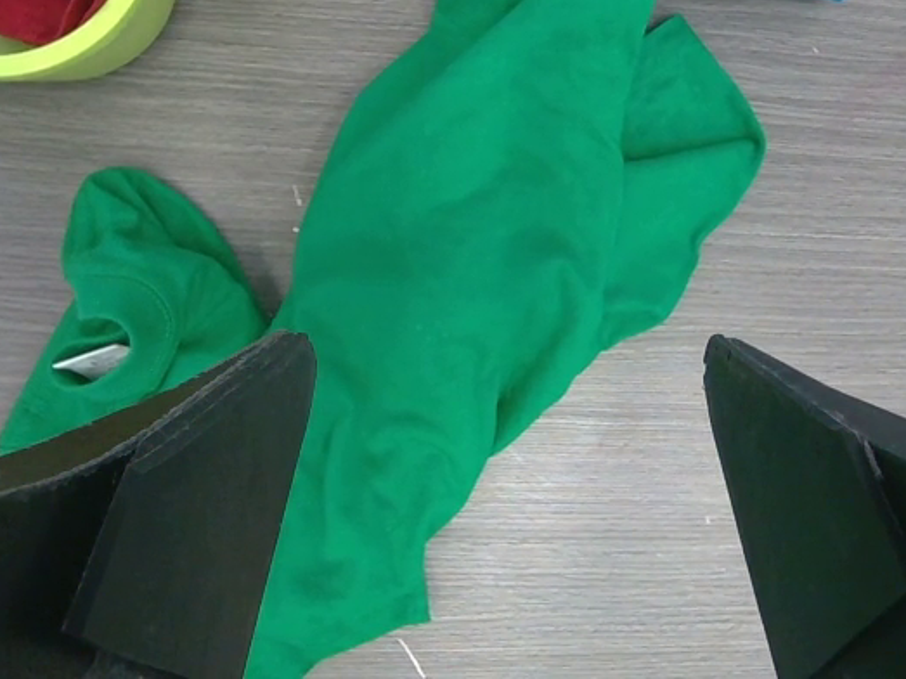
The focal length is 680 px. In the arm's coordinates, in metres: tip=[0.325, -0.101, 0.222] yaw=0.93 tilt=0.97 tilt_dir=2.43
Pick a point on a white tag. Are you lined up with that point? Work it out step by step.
White tag: pixel (92, 366)
Spot straight below the gripper: (476, 337)
Offset right in the picture ≈ -0.161 m
Offset up in the picture ≈ -0.012 m
Picture right, in the arm's axes = (cos(yaw), sin(yaw)) = (cos(0.93), sin(0.93)) = (0.598, 0.802)
Picture up, in the arm's axes = (-sin(yaw), cos(yaw)) = (-0.802, 0.598)
Move = offset right · picture right + offset up · picture up = -0.161 · (0.598, 0.802) + (-0.012) · (-0.802, 0.598) = (-0.087, -0.136) m
Target = tip + move = (0.325, -0.101) + (-0.087, -0.136) = (0.238, -0.237) m
Length of the move = √((-0.087)² + (-0.136)²) = 0.161 m
Lined up (within 0.02 m)? 0.161 ≥ 0.02, so no
